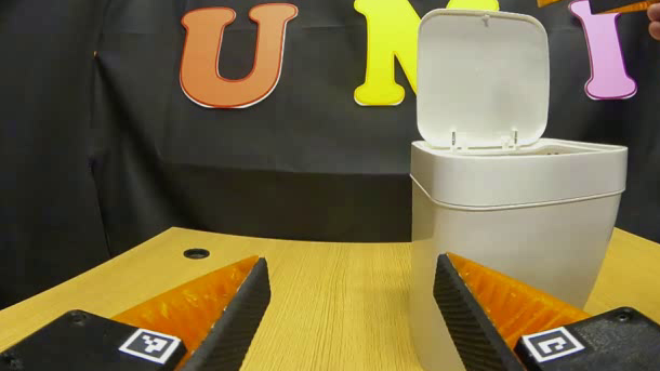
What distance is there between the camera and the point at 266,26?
0.676 metres

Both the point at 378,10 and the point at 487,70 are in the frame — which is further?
the point at 378,10

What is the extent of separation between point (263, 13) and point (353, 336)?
2.375 feet

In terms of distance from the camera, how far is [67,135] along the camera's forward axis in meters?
0.636

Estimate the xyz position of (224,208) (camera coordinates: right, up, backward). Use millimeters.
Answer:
(-234, -64, -748)

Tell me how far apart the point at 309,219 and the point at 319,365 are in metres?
0.409

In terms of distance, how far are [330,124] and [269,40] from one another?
9.96 inches

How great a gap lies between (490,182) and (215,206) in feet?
2.116

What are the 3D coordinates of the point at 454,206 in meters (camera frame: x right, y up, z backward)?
(0.088, -0.019, -0.235)

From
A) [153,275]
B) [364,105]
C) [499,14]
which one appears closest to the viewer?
[499,14]

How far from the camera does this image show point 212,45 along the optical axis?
0.696 meters

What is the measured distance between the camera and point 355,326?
0.418 m

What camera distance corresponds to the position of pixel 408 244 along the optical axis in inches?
26.74

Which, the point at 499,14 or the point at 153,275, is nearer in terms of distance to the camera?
the point at 499,14

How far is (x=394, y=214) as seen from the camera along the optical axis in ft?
2.263

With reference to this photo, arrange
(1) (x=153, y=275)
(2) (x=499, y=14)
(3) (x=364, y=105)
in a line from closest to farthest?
(2) (x=499, y=14) → (1) (x=153, y=275) → (3) (x=364, y=105)

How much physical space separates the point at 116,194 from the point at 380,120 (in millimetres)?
679

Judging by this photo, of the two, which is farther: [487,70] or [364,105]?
[364,105]

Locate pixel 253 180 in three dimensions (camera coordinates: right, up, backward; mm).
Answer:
(-160, 9, -717)

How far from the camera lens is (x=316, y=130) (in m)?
0.695

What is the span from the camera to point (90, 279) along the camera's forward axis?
1.465ft

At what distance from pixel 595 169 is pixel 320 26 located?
2.078 feet

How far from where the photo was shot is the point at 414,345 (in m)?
0.360
